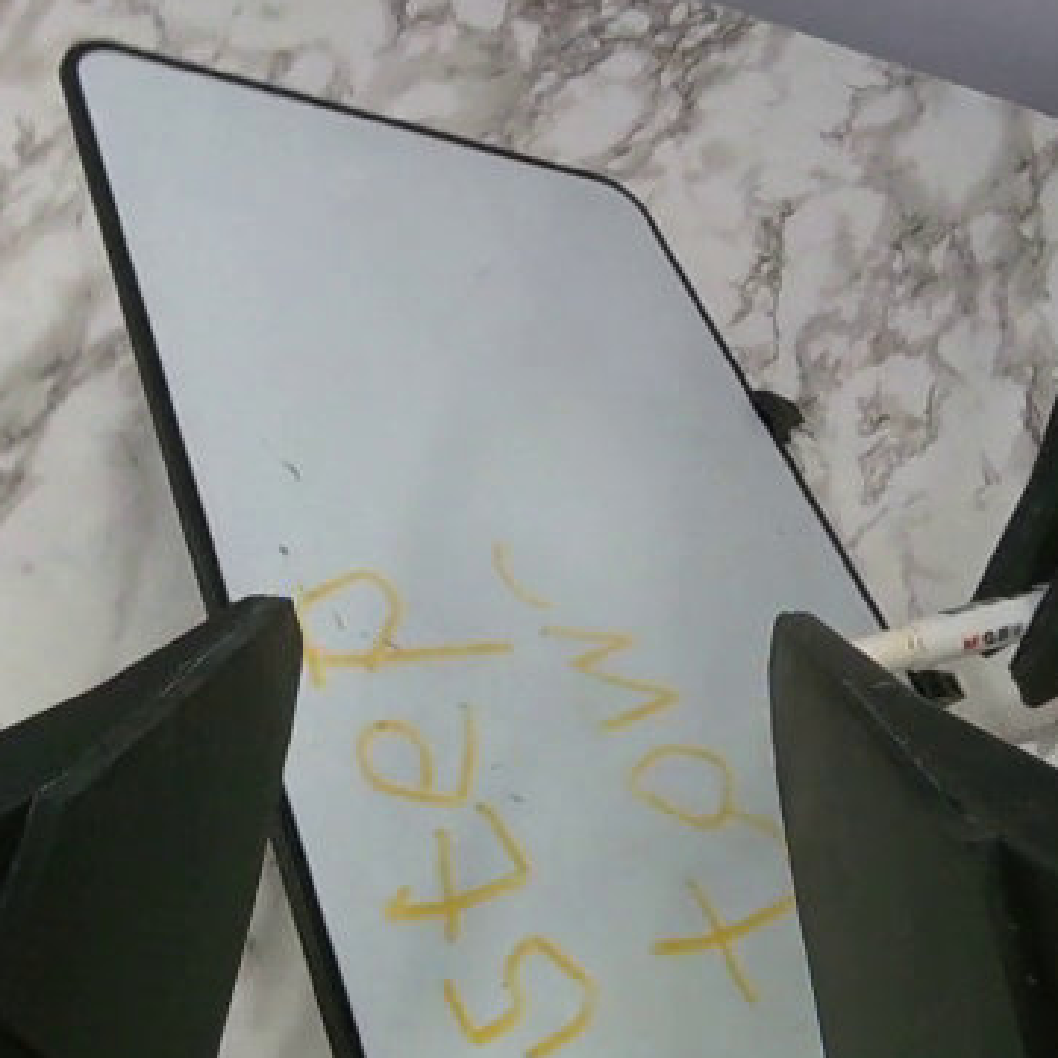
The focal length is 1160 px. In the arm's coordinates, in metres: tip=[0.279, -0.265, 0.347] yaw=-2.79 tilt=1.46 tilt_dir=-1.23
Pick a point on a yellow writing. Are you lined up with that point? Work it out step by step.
Yellow writing: pixel (545, 947)
Where the gripper would land if lowered straight down: (491, 945)
Error right in the picture ≈ 0.015 m
Error up in the picture ≈ 0.002 m
Picture right, in the arm's axes = (cos(yaw), sin(yaw)) = (cos(-2.79), sin(-2.79)) = (-0.939, -0.344)
Picture up, in the arm's axes = (-sin(yaw), cos(yaw)) = (0.344, -0.939)
Move = error right * picture right + error up * picture up = 0.015 * (-0.939, -0.344) + 0.002 * (0.344, -0.939) = (-0.013, -0.007) m
Target = tip + move = (0.279, -0.265) + (-0.013, -0.007) = (0.266, -0.272) m
Distance to move = sqrt((-0.013)^2 + (-0.007)^2) = 0.015 m
Lined up (within 0.02 m)? 0.015 < 0.02, so yes
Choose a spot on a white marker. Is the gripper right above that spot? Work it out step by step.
White marker: pixel (977, 630)
Where the gripper would land if lowered straight down: (491, 945)
Error right in the picture ≈ 0.094 m
Error up in the picture ≈ 0.039 m
Picture right, in the arm's axes = (cos(yaw), sin(yaw)) = (cos(-2.79), sin(-2.79)) = (-0.939, -0.344)
Picture up, in the arm's axes = (-sin(yaw), cos(yaw)) = (0.344, -0.939)
Move = error right * picture right + error up * picture up = 0.094 * (-0.939, -0.344) + 0.039 * (0.344, -0.939) = (-0.075, -0.069) m
Target = tip + move = (0.279, -0.265) + (-0.075, -0.069) = (0.204, -0.334) m
Distance to move = sqrt((-0.075)^2 + (-0.069)^2) = 0.102 m
Lined up (within 0.02 m)? 0.102 >= 0.02, so no
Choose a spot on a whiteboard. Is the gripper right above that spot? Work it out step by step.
Whiteboard: pixel (459, 424)
Where the gripper would land if lowered straight down: (491, 945)
Error right in the picture ≈ -0.017 m
Error up in the picture ≈ 0.183 m
Picture right, in the arm's axes = (cos(yaw), sin(yaw)) = (cos(-2.79), sin(-2.79)) = (-0.939, -0.344)
Picture up, in the arm's axes = (-sin(yaw), cos(yaw)) = (0.344, -0.939)
Move = error right * picture right + error up * picture up = -0.017 * (-0.939, -0.344) + 0.183 * (0.344, -0.939) = (0.079, -0.166) m
Target = tip + move = (0.279, -0.265) + (0.079, -0.166) = (0.358, -0.431) m
Distance to move = sqrt(0.079^2 + (-0.166)^2) = 0.184 m
Lined up (within 0.02 m)? 0.184 >= 0.02, so no
